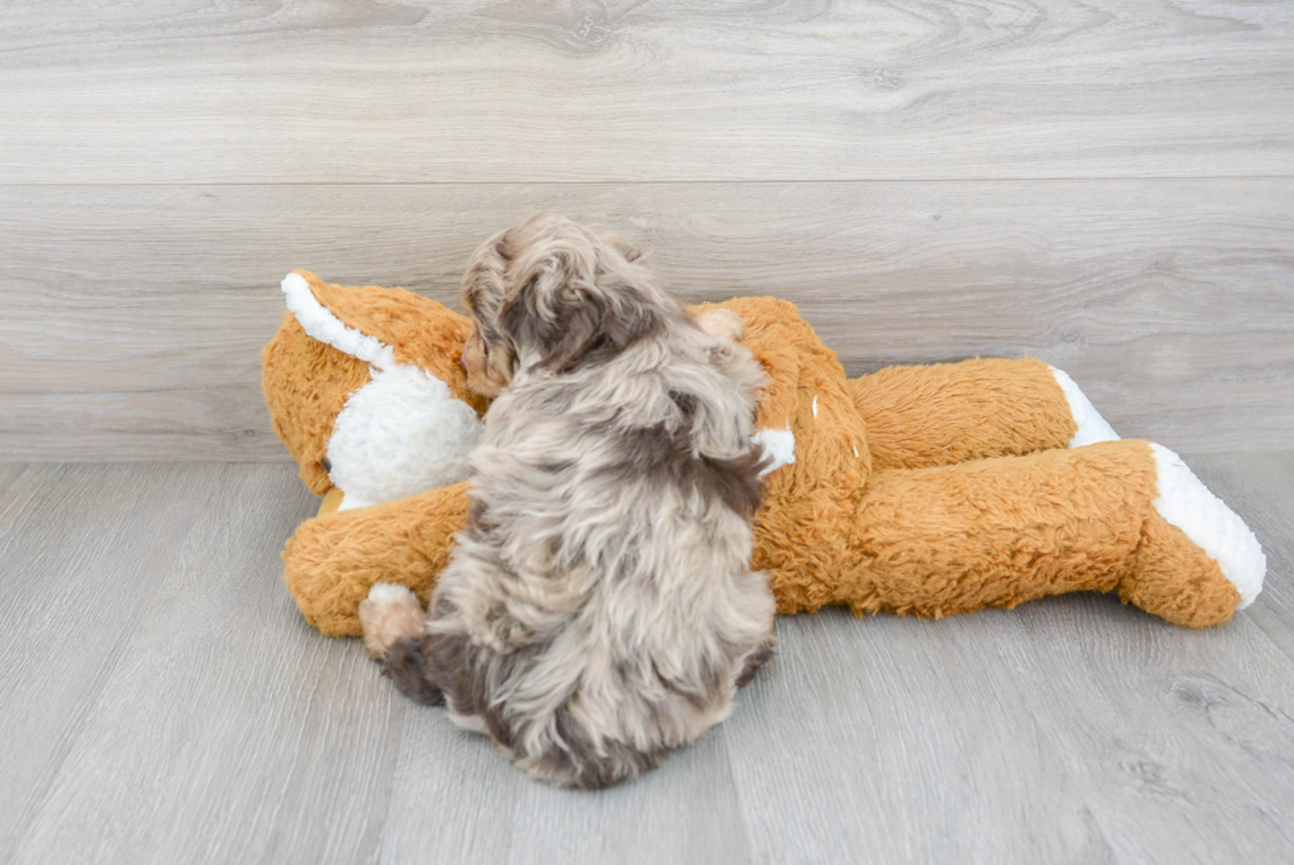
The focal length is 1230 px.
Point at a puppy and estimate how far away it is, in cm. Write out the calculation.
Location: (590, 520)
Edges: (578, 786), (606, 235)
Size in the image = √((606 − 578)² + (786 − 235)²) = 552 px
True size ≈ 28.0 cm
Distance from the camera = focal length × true size ÷ size in the image = 1230 × 28.0 ÷ 552 = 62.4 cm
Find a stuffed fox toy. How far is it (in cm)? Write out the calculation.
Location: (825, 501)
Edges: (271, 414), (1253, 540)
Size in the image = √((1253 − 271)² + (540 − 414)²) = 990 px
True size ≈ 58.1 cm
Distance from the camera = focal length × true size ÷ size in the image = 1230 × 58.1 ÷ 990 = 72.2 cm
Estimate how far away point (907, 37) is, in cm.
78.5
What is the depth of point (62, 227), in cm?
82.3
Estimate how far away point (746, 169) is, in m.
0.81
